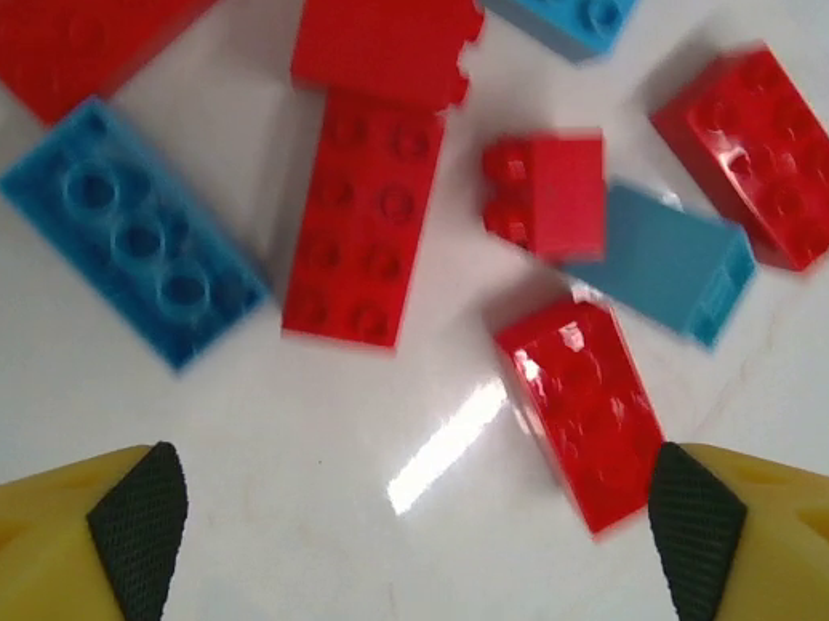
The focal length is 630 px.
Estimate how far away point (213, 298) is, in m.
0.160
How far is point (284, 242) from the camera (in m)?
0.180
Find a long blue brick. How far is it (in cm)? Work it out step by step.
Position in the image: (96, 191)
Edges: (46, 138), (226, 327)
Apparent size = sqrt((226 - 46)^2 + (327 - 138)^2) = 261 px
Actual size ≈ 6.2 cm
Depth = focal length * actual size / apparent size = 630 * 6.2 / 261 = 15.0 cm
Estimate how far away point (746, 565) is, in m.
0.069
